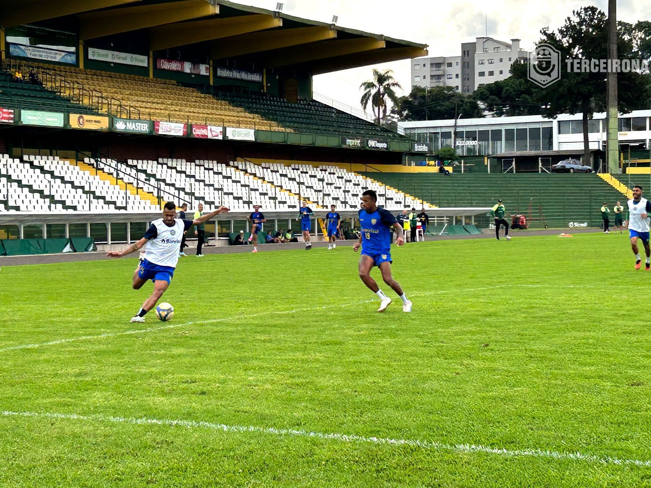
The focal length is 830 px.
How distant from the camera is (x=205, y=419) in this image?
635cm

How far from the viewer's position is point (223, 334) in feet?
35.2

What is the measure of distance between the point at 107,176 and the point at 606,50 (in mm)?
51599

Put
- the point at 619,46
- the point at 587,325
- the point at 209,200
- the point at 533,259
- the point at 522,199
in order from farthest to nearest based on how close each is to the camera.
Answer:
the point at 619,46 → the point at 522,199 → the point at 209,200 → the point at 533,259 → the point at 587,325

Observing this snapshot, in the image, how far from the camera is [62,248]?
118 ft

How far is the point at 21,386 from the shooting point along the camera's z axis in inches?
300

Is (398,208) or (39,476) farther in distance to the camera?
(398,208)

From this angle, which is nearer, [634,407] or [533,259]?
[634,407]

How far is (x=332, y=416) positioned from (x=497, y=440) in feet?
4.31

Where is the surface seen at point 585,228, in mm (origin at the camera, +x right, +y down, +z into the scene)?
(18601, -1117, 59802)

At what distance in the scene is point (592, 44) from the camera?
7770 centimetres

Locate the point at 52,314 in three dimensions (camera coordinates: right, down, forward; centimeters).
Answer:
(-444, 115, 1336)

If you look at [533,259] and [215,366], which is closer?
[215,366]

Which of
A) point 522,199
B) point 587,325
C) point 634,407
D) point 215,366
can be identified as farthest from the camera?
point 522,199

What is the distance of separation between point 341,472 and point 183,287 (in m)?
13.6

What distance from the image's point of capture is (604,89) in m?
76.9

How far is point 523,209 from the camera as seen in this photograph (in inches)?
2448

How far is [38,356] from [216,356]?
2.03m

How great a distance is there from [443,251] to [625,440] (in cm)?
2716

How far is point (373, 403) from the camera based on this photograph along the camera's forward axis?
22.2 feet

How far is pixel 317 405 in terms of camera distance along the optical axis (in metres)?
6.70

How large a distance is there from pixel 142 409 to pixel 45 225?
104 feet

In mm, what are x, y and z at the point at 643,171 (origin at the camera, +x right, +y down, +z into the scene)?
(28578, -6523, 75169)
